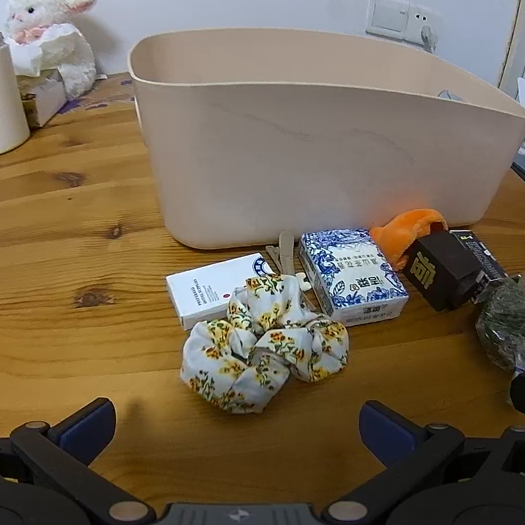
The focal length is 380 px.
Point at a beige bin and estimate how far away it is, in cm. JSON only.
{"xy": [303, 152], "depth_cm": 18.7}
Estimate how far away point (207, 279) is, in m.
0.213
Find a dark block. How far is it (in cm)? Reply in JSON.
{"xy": [444, 271], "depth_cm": 20.7}
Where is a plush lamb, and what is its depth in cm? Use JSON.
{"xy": [48, 37], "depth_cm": 38.0}
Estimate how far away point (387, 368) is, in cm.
19.7
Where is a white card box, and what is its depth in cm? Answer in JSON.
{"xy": [208, 291], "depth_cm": 20.7}
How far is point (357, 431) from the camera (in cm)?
17.4
